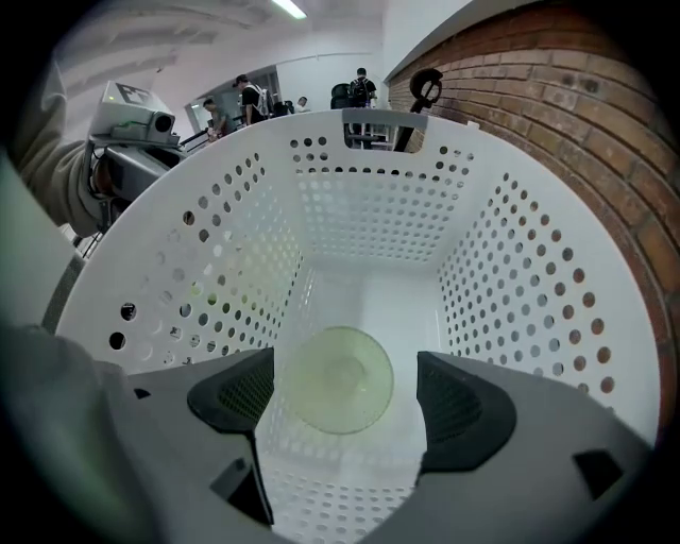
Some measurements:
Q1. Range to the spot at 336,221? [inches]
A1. ~8 inches

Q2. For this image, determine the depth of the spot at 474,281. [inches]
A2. ~6 inches

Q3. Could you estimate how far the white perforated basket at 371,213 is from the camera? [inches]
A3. ~7 inches

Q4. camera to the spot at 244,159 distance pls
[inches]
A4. ~4 inches

